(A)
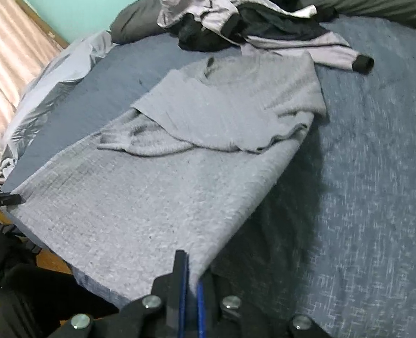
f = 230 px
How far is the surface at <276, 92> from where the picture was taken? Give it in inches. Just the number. 16.8
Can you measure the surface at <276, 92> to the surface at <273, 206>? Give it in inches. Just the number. 9.6
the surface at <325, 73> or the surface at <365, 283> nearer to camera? surface at <365, 283>
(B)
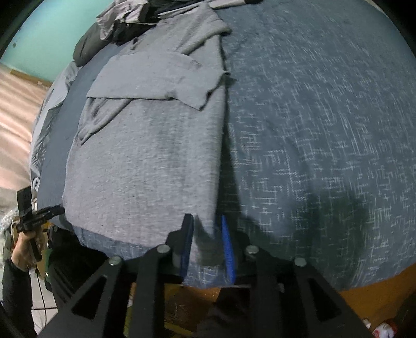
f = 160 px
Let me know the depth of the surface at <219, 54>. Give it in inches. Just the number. 8.0
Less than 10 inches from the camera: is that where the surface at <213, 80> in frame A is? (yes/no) no
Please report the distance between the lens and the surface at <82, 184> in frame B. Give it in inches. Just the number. 11.4
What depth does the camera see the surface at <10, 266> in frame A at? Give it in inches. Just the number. 30.0
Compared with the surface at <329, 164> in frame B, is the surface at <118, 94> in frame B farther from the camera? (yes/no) yes
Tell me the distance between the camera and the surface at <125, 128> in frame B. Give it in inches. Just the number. 10.0
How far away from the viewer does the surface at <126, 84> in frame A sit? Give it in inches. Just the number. 30.4
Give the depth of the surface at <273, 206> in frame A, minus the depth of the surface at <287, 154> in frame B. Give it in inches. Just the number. 6.6
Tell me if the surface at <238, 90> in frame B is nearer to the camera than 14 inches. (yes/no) yes
